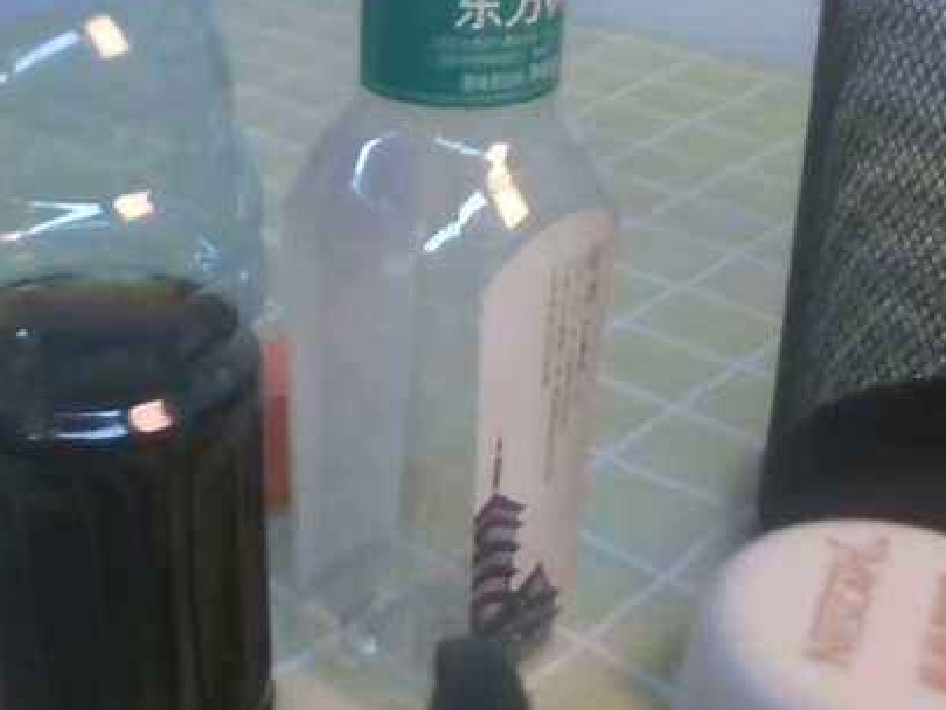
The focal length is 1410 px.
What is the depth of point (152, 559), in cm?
27.1
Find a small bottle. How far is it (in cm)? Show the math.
Location: (449, 216)
Edge pixels: (288, 289), (606, 289)
Apparent size = 606 - 288 = 318 px
True size: about 6.7 cm
Depth = focal length * true size / apparent size = 1410 * 6.7 / 318 = 29.7 cm
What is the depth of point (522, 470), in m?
0.306
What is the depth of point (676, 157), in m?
0.670
